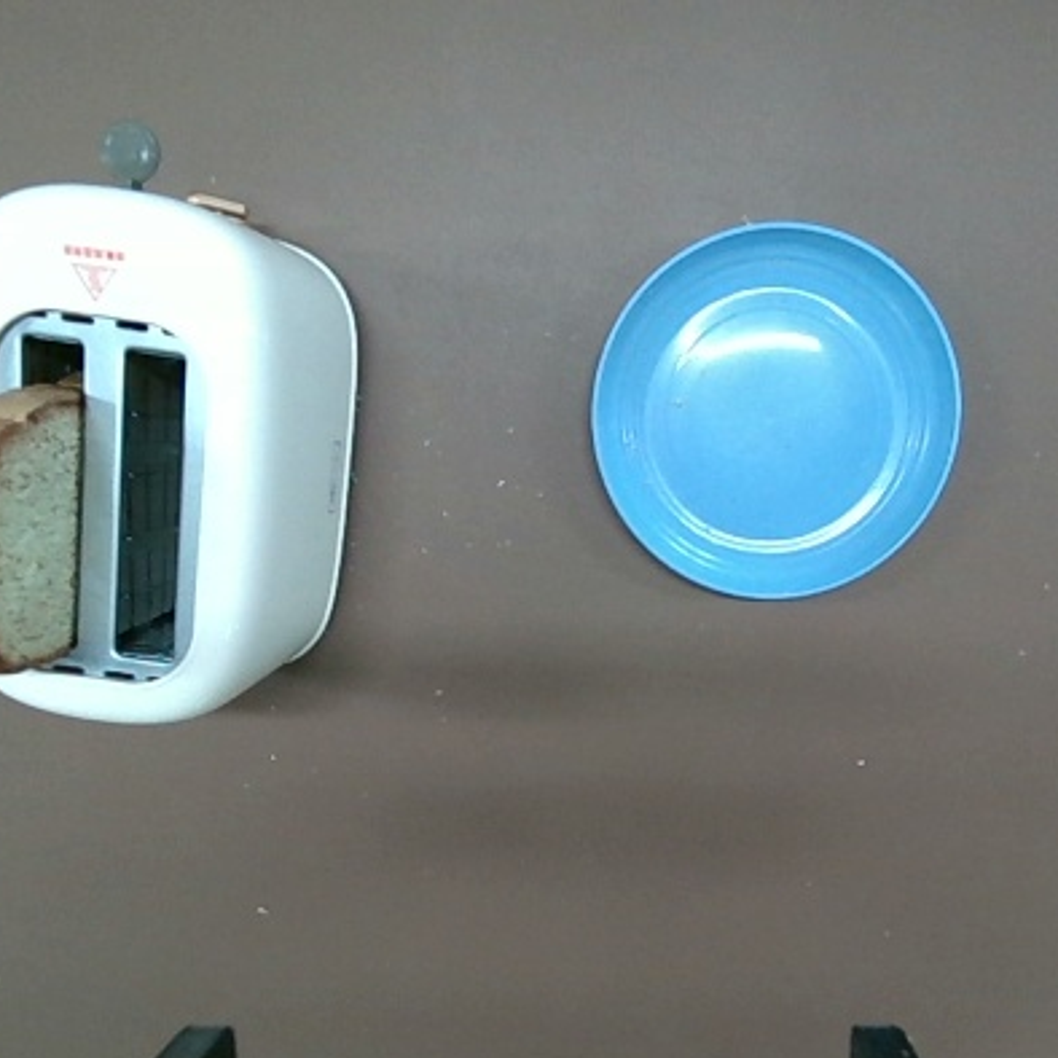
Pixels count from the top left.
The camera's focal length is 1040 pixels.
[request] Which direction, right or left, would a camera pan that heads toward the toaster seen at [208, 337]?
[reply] Left.
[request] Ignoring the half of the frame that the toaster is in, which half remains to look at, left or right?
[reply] Right.
